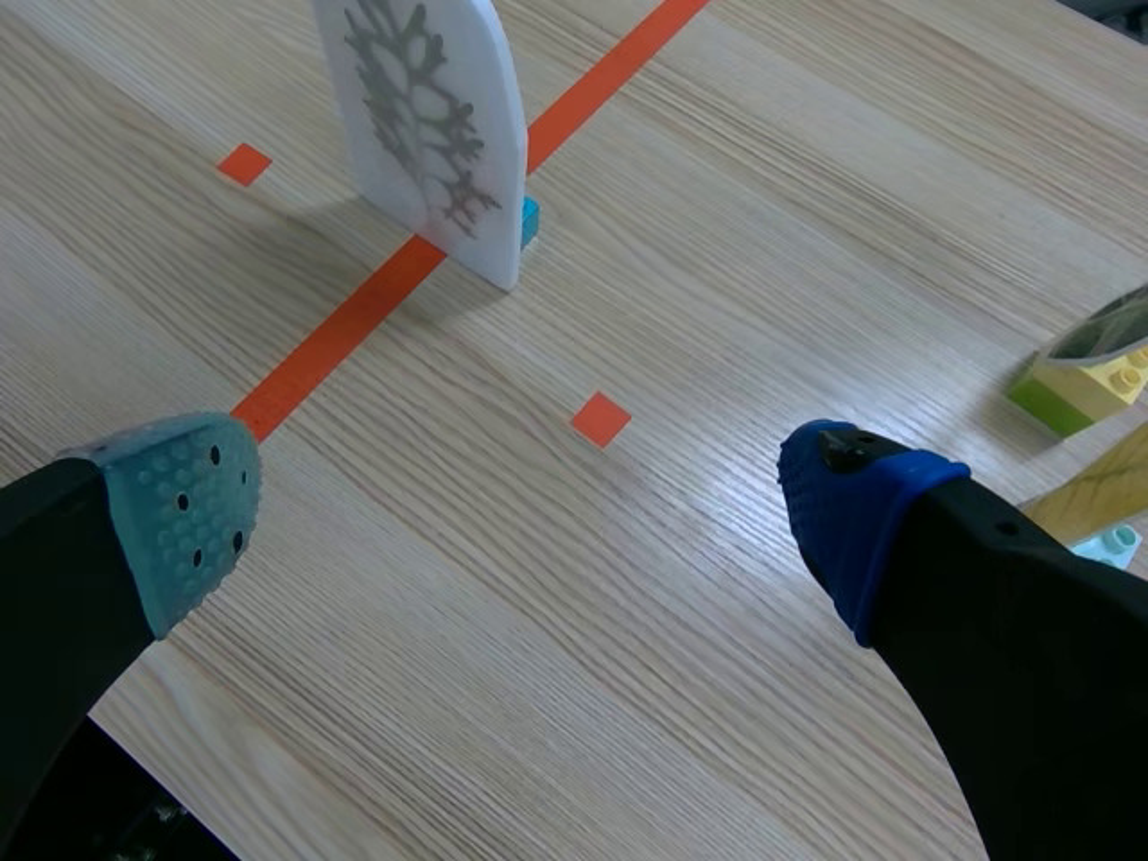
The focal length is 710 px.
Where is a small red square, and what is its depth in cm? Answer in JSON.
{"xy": [600, 420], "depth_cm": 31.7}
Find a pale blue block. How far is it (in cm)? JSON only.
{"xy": [1114, 547], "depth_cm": 28.5}
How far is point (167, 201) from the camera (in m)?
0.34
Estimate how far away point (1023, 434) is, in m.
0.33
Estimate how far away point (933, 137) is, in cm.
40.0
